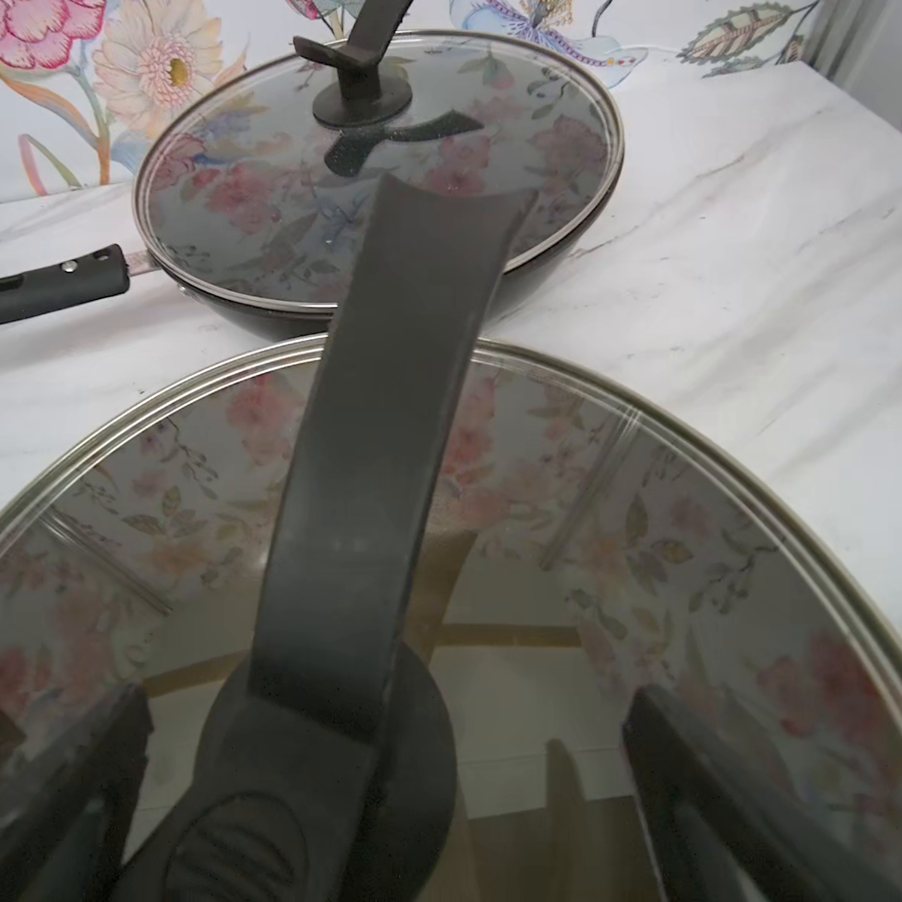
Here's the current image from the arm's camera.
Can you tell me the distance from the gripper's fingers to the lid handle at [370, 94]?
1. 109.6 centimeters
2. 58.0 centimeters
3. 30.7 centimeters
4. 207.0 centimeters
3
